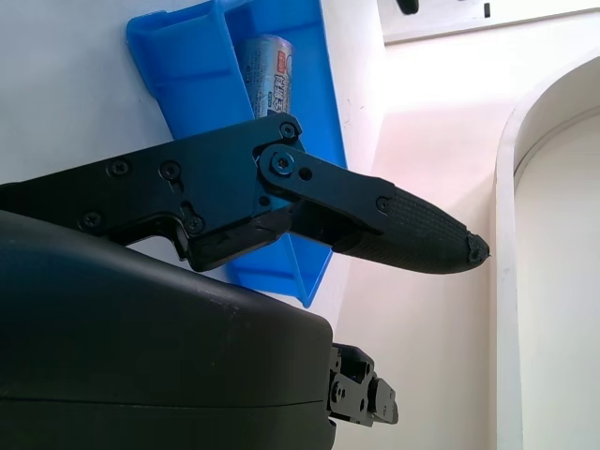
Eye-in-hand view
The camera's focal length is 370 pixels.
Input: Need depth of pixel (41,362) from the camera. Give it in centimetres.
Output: About 4.8 cm
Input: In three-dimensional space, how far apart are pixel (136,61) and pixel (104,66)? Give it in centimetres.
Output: About 1.9 cm
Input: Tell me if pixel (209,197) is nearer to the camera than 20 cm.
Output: Yes
